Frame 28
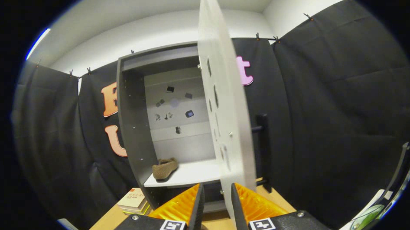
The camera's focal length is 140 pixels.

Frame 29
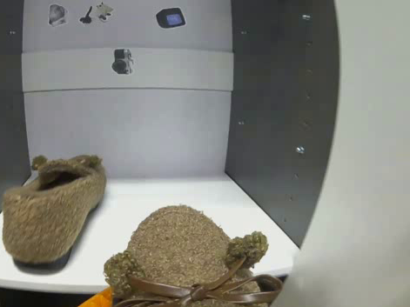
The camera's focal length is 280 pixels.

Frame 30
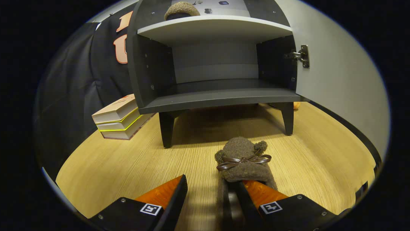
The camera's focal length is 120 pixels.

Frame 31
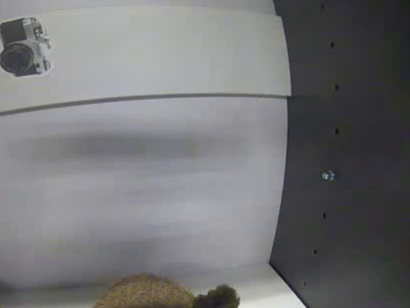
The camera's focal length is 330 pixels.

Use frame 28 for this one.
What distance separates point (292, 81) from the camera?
About 101.3 cm.

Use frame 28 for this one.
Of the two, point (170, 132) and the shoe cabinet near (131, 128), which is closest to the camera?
The shoe cabinet near (131, 128) is closer to the camera.

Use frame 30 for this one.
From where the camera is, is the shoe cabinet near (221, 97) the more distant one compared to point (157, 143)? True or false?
false

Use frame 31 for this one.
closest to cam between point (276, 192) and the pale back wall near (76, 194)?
It's the pale back wall near (76, 194).

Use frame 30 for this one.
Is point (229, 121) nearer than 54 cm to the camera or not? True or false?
true

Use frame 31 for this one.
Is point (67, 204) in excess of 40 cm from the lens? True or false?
false

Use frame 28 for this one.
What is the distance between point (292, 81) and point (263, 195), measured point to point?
Around 103.2 cm.

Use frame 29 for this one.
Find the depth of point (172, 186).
It's roughly 43.2 cm from the lens.

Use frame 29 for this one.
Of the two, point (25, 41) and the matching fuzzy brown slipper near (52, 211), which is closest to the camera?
The matching fuzzy brown slipper near (52, 211) is in front.

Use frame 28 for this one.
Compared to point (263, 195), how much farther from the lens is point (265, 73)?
45.3 cm behind.

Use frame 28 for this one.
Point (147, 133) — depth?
71.4 cm from the camera.

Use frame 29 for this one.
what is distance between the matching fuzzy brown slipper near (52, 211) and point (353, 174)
Best guess: 23.4 cm.

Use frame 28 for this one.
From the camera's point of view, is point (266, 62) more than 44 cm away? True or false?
true

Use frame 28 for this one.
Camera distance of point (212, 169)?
About 58.3 cm from the camera.

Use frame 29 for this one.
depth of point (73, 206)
22.9 cm.

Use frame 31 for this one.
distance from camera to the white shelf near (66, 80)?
It's roughly 18.8 cm from the lens.

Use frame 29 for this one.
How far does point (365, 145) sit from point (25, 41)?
Best guess: 46.6 cm.

